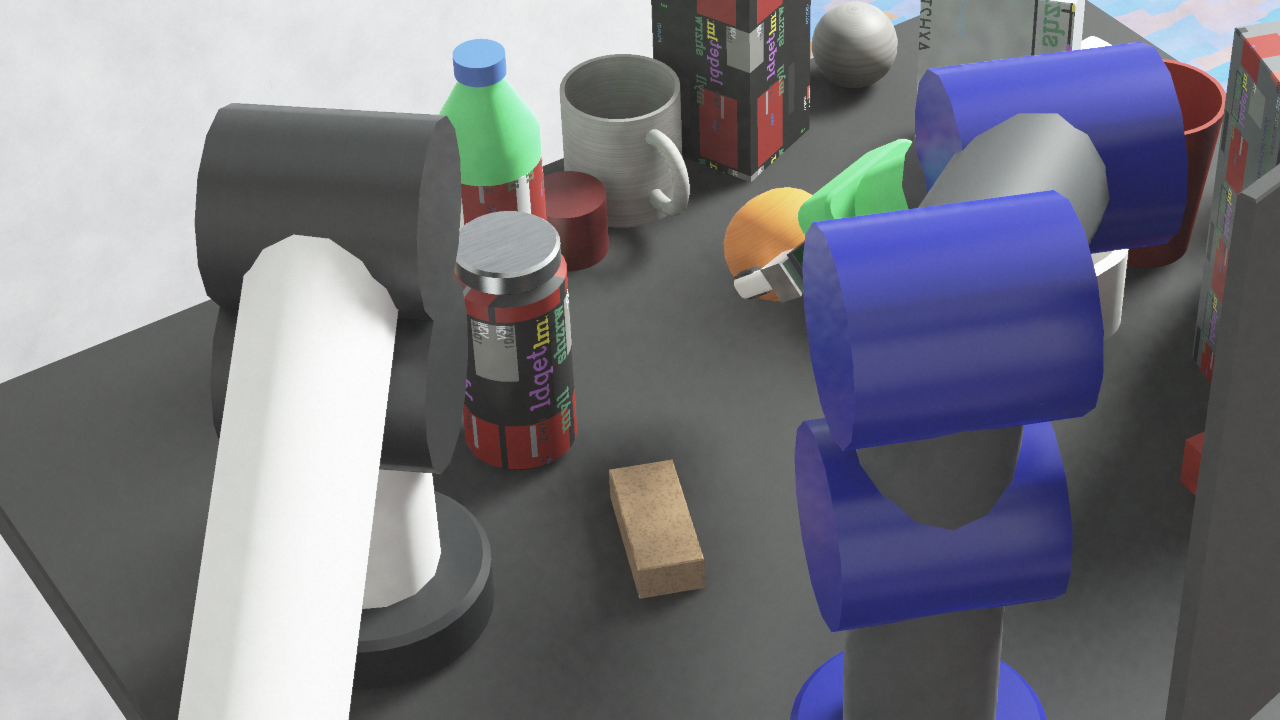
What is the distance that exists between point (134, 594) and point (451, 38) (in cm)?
71.1

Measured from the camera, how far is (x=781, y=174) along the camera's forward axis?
1701 millimetres

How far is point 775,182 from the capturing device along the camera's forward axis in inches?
66.73

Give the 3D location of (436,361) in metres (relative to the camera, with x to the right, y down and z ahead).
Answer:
(-0.097, 0.001, 1.275)

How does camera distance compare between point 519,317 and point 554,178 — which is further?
point 554,178

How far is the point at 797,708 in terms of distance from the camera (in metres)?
1.304

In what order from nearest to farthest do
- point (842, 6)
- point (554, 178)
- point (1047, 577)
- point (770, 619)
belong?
point (1047, 577) → point (770, 619) → point (554, 178) → point (842, 6)

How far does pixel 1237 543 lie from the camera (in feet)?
3.484

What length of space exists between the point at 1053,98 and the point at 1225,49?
6.800 ft

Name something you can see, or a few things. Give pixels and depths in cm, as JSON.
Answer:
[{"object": "jar", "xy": [516, 341], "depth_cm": 142.7}, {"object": "cylinder", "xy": [578, 217], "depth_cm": 160.7}]

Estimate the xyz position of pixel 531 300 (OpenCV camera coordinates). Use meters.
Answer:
(-0.058, -0.032, 1.414)

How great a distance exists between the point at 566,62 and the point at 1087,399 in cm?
106.5

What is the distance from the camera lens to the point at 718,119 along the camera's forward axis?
168.0cm

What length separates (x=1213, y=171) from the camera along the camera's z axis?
66.47 inches

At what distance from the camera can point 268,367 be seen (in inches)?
47.16

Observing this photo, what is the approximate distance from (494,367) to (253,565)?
30.7 cm

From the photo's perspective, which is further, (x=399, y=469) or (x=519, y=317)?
(x=519, y=317)

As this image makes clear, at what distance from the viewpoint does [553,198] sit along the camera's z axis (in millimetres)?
1621
